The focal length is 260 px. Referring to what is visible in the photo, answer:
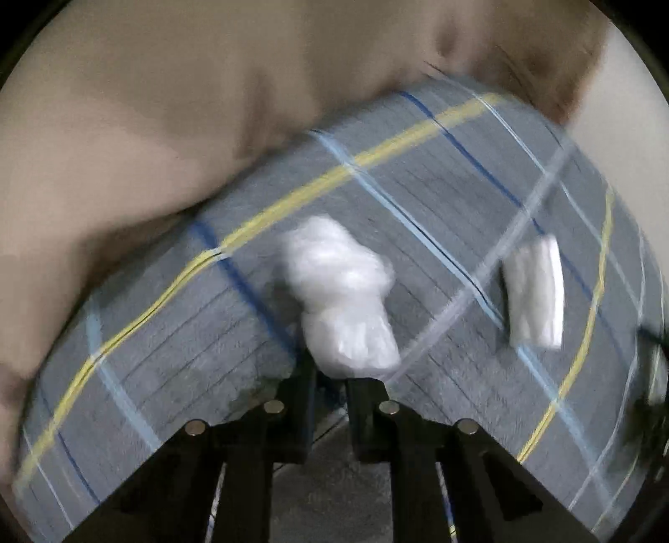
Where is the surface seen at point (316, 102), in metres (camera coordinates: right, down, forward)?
(-0.008, -0.115, 0.128)

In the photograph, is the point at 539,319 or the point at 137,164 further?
the point at 539,319

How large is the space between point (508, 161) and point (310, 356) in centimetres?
23.5

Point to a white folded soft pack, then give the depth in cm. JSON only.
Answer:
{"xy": [535, 290], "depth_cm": 11.3}

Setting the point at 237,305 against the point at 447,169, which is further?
the point at 447,169

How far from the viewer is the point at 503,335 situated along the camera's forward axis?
12.7 cm

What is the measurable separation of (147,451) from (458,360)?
18.4 cm

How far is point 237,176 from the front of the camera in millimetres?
145

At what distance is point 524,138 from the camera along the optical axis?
0.185 m

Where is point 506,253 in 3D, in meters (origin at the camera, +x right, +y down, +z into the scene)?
(0.120, -0.024, 0.143)

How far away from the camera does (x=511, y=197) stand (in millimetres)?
161

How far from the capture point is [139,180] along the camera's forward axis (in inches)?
3.28

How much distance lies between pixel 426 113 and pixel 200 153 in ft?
0.611

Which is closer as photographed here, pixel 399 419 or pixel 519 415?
pixel 399 419

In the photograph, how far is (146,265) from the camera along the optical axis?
125mm

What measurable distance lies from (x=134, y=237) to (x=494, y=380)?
21.0 centimetres

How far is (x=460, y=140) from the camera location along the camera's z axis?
172 mm

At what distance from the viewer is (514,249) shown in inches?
5.67
